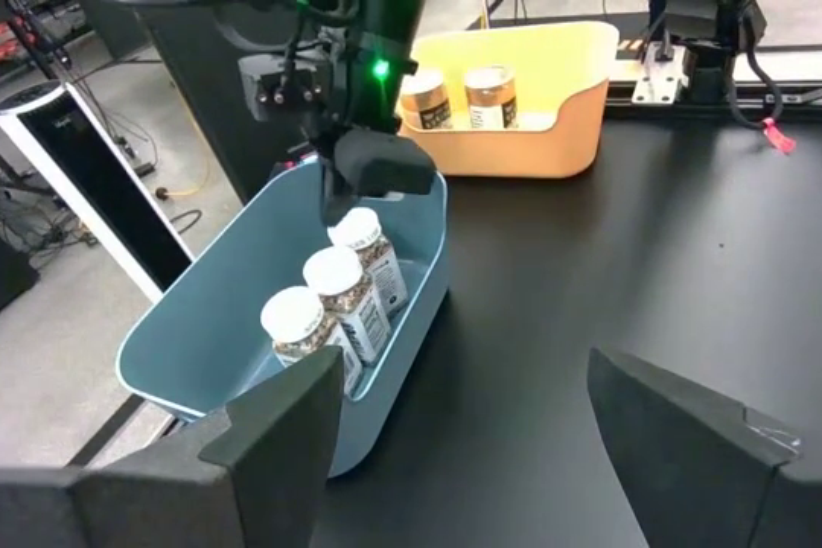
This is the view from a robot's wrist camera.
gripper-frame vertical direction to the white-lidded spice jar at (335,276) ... down
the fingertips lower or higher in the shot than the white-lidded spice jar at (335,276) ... lower
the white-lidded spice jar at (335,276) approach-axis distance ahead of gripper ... 26.8 centimetres
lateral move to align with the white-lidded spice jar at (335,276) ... 8.0 centimetres to the left
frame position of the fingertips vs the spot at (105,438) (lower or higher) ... higher
